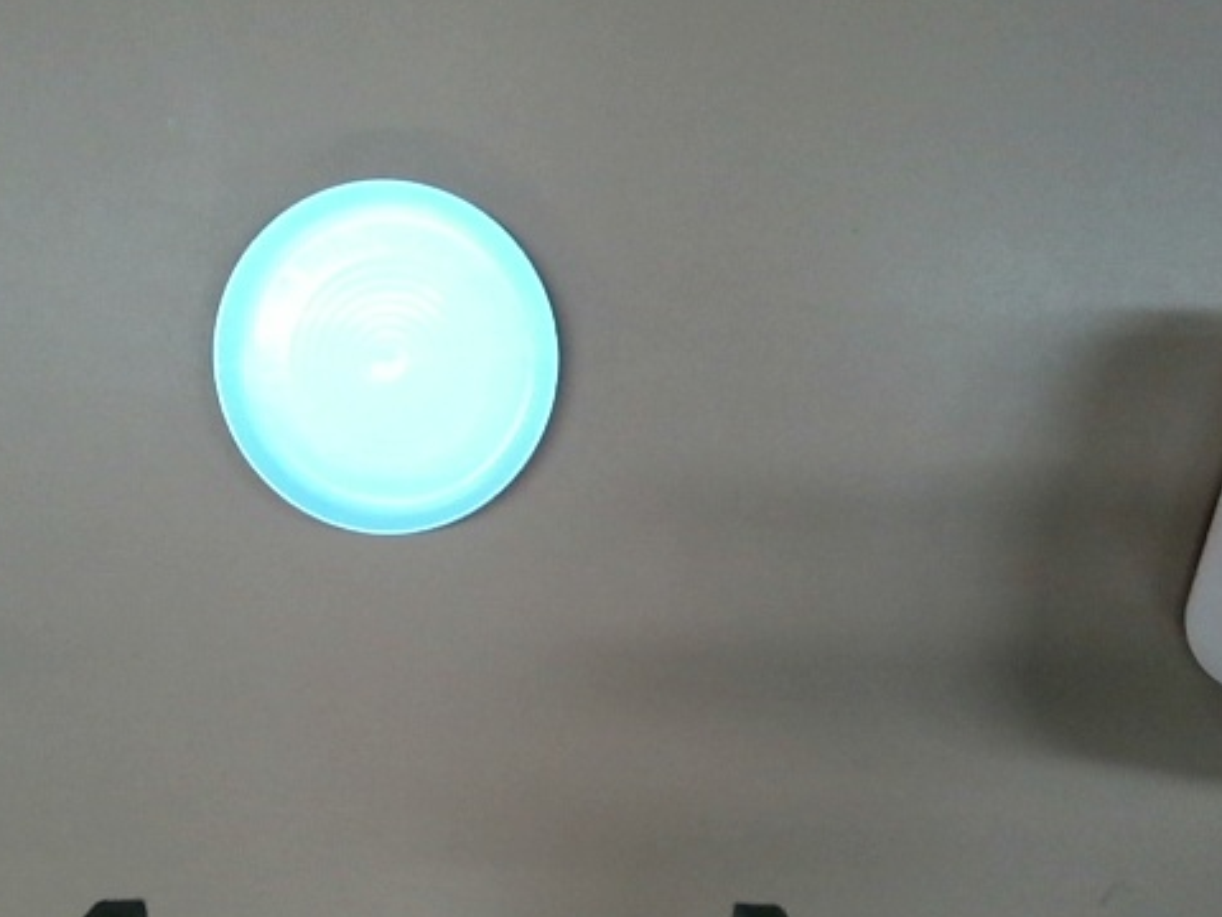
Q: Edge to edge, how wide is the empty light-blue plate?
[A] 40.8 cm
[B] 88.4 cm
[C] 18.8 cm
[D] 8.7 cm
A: [C] 18.8 cm
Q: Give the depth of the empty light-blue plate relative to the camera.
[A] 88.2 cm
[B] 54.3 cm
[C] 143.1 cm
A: [B] 54.3 cm
